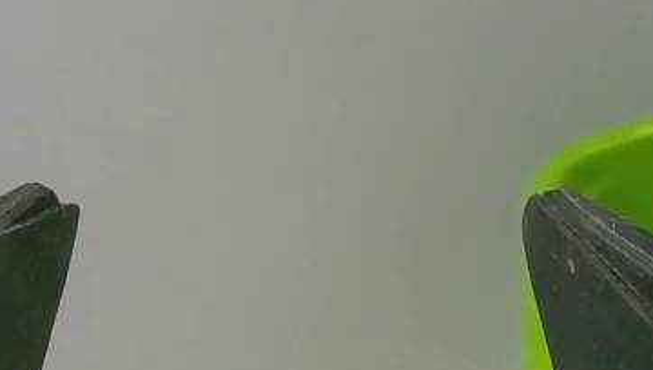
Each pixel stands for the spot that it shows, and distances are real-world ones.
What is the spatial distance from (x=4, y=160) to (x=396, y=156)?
0.260m

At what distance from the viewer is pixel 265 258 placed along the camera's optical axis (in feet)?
1.864

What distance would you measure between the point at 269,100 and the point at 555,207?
392mm

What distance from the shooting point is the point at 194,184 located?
531 millimetres

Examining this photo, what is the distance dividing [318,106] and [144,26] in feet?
0.415

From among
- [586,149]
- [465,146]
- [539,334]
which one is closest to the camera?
[539,334]

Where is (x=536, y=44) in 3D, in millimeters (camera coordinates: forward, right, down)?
(544, 146, -98)

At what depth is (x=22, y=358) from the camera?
5.11 inches

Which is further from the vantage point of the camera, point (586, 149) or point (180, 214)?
point (180, 214)

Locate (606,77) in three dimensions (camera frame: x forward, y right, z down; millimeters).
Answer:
(565, 201, -78)

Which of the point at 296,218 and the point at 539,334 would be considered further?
the point at 296,218

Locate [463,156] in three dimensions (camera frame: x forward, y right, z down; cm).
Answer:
(56.7, 9.8, -2.1)

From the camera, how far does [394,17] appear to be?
515 millimetres

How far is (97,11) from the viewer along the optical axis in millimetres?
465

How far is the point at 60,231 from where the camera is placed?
0.490ft

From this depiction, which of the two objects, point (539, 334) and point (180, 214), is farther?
point (180, 214)

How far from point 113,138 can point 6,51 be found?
0.085 m

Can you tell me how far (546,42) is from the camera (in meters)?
0.545

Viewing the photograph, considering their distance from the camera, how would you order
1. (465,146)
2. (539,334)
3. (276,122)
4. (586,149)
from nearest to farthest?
(539,334), (586,149), (276,122), (465,146)

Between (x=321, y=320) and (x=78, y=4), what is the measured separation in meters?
0.288

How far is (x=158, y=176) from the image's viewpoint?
523mm

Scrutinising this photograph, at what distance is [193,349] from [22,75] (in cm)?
23.5

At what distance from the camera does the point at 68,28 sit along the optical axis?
1.522 ft
